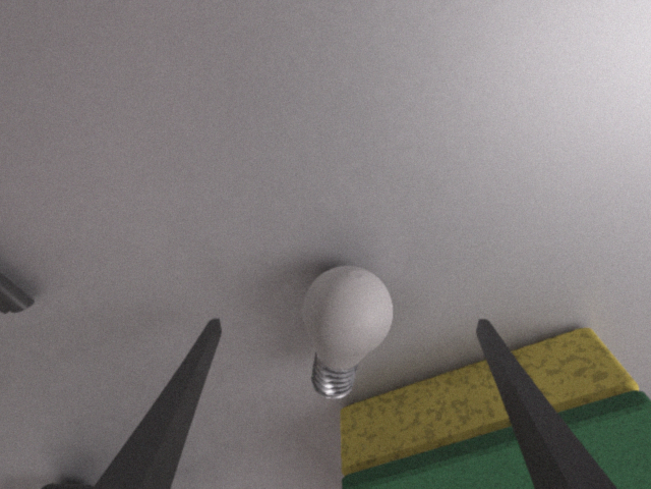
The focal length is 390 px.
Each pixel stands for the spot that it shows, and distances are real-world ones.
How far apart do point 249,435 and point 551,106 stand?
15.6cm

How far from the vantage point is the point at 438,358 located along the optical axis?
0.455 feet

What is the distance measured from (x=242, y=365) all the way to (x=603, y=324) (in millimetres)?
126

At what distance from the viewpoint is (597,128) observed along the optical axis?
0.10 metres

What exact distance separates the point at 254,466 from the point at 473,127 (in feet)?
0.53

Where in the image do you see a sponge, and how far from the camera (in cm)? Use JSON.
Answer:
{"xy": [478, 435], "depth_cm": 11.8}

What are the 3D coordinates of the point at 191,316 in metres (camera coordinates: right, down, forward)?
(-0.043, 0.023, 0.130)

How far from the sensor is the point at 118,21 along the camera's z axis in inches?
3.48

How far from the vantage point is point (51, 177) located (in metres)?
0.11

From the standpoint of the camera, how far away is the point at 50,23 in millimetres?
89

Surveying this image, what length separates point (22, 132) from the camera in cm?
10.1

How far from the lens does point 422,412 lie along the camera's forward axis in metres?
0.13

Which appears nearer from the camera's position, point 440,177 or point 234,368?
point 440,177

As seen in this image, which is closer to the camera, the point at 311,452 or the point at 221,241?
the point at 221,241

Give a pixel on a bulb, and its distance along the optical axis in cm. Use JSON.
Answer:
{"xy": [344, 325], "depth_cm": 9.9}

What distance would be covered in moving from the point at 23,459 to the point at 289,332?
5.27 inches

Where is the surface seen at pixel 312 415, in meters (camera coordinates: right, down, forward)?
(-0.005, 0.067, 0.155)

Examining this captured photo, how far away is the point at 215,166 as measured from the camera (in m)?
0.10

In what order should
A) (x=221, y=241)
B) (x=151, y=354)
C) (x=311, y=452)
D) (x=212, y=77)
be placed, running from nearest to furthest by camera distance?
(x=212, y=77) → (x=221, y=241) → (x=151, y=354) → (x=311, y=452)
